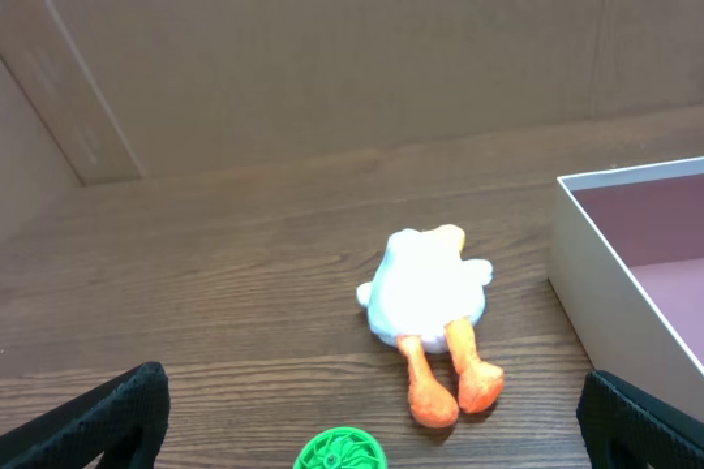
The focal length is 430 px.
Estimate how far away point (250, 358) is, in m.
0.32
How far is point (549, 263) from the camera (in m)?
0.33
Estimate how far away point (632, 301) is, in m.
0.20
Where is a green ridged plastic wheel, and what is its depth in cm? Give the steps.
Location: (344, 448)
Edges: (303, 448), (381, 448)
Size in the image = 381 - 303 = 78 px
True size ≈ 4.4 cm
Depth = focal length · true size / size in the image = 430 · 4.4 / 78 = 24.3 cm
